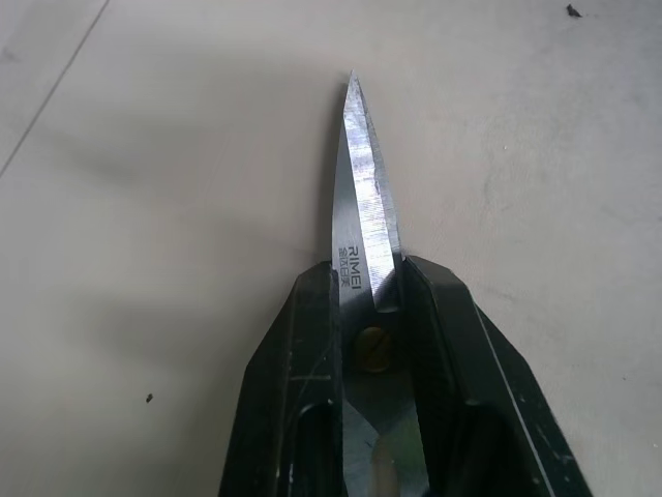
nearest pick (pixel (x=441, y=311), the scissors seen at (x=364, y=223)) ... pixel (x=441, y=311)
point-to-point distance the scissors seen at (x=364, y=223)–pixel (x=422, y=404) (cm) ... 4.3
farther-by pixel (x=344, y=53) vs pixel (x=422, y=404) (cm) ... 3.8
